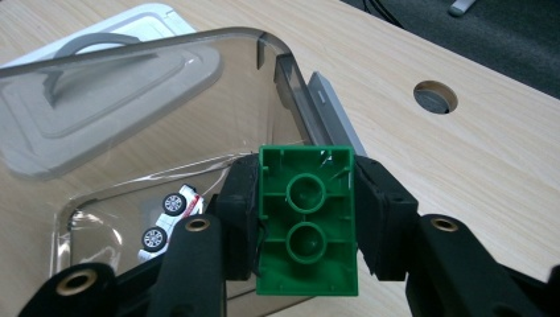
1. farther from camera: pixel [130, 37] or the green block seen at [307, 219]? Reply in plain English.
Pixel [130, 37] sits farther back.
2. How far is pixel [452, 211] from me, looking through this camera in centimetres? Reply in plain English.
Pixel [452, 211] sits about 26.3 cm away.
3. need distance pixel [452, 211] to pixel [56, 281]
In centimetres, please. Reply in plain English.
Somewhere around 29.2 cm.
